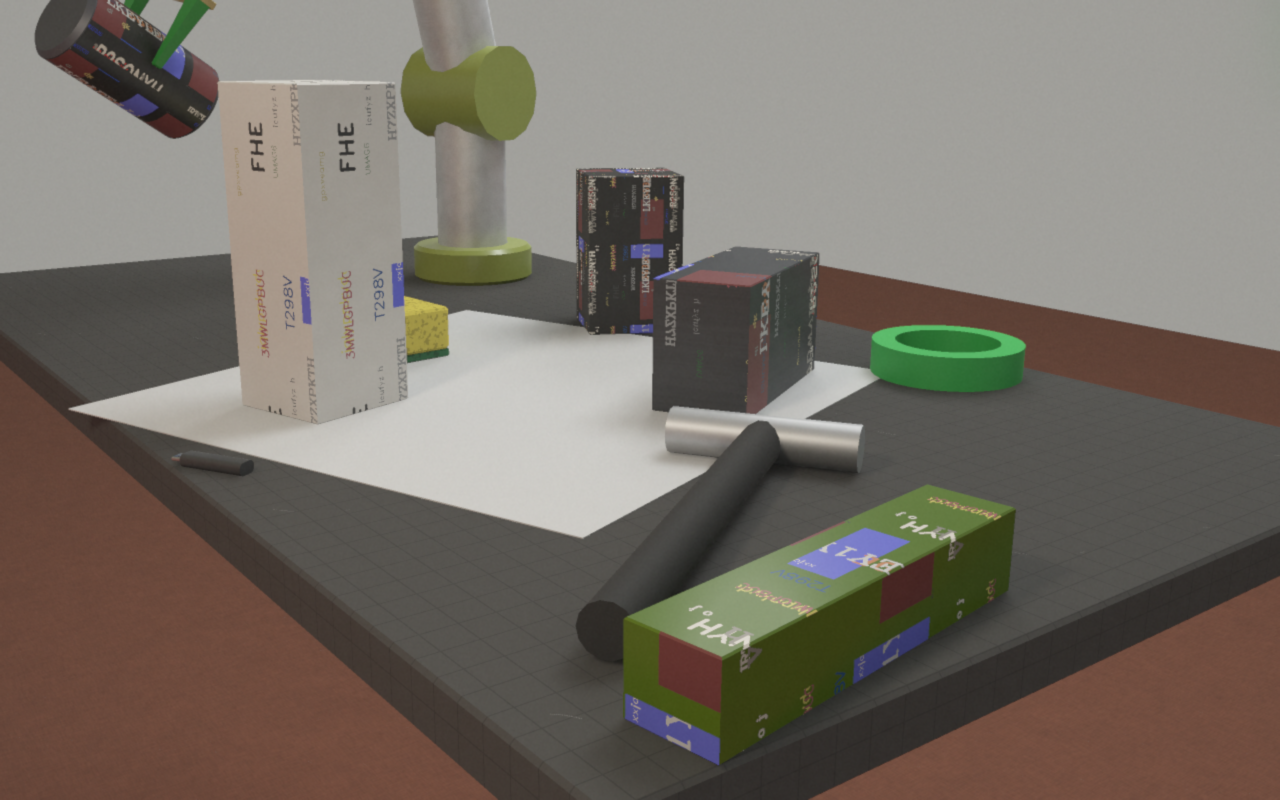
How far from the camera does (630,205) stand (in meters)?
1.01

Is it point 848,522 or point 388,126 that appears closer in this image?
point 848,522

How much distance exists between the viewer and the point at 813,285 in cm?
90.0

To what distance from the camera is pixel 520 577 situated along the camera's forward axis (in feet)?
1.83

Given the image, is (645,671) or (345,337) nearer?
(645,671)

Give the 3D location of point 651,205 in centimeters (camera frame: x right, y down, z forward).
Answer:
(0.9, -15.7, 101.7)

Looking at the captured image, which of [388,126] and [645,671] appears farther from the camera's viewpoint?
[388,126]

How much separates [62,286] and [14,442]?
2722mm

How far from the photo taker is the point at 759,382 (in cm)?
80.9

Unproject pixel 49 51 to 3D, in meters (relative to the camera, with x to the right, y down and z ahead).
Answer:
(-0.423, -0.250, 0.902)

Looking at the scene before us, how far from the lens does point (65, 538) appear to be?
2.93 meters

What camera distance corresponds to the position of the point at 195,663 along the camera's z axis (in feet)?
7.67

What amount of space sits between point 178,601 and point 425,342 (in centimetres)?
189.4

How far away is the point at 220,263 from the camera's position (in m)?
1.37

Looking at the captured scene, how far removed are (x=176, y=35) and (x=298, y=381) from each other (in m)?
0.33

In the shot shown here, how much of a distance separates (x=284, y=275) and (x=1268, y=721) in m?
2.01

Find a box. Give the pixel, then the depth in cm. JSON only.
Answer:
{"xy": [734, 329], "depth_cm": 78.1}

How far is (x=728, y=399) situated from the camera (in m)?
0.79
